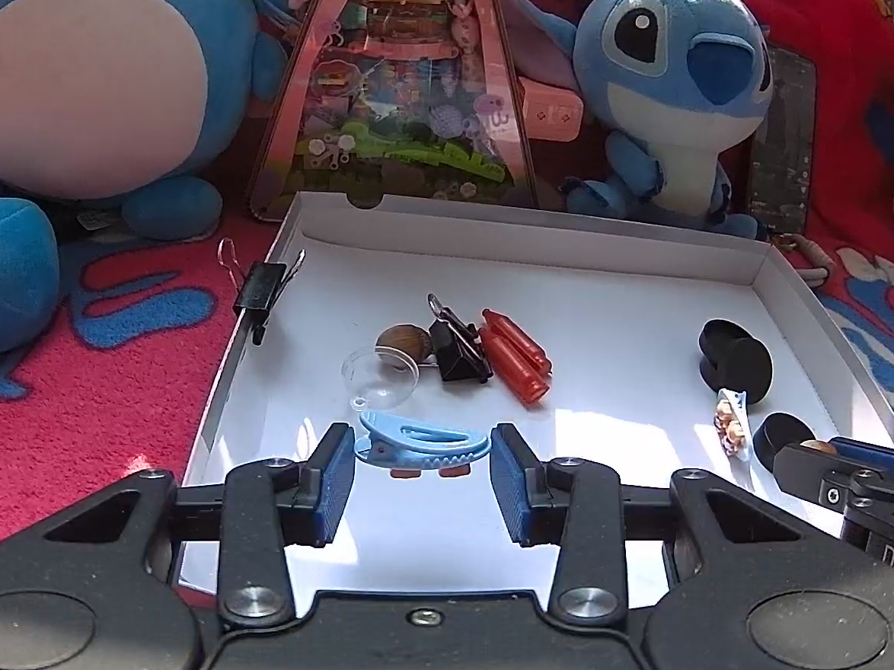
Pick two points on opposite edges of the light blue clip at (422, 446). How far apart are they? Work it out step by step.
Physical span ≈ 1.5 cm
Edges: (416, 476), (427, 423)
Apparent span = √((427 - 416)² + (476 - 423)²) = 54 px
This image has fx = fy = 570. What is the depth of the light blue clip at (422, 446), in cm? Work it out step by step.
Distance = focal length · physical span / apparent span = 570 · 1.5 / 54 = 15.8 cm
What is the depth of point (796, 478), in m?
0.175
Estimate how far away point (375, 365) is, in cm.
24.6
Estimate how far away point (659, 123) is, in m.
0.316
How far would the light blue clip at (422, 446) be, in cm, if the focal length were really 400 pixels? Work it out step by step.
Distance = focal length · physical span / apparent span = 400 · 1.5 / 54 = 11.1 cm
